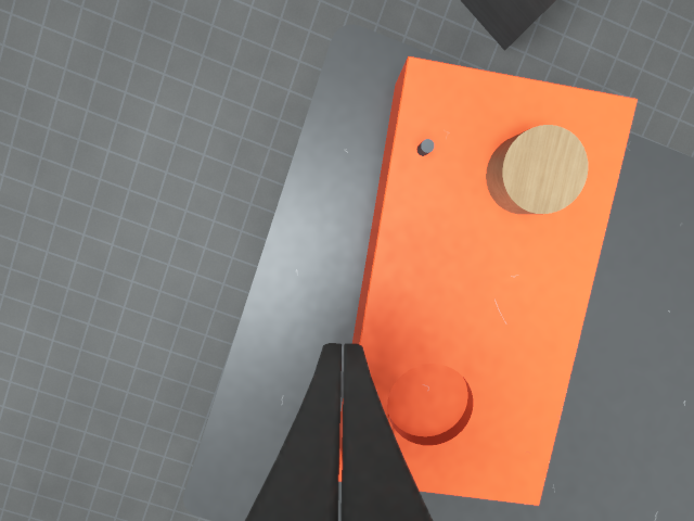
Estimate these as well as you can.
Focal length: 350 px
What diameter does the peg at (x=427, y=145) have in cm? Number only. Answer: 0.6
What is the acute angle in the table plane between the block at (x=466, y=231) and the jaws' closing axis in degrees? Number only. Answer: 82
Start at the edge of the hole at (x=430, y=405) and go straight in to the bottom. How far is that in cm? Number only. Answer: 0.7
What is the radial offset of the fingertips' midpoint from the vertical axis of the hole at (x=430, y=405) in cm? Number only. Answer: 6.3
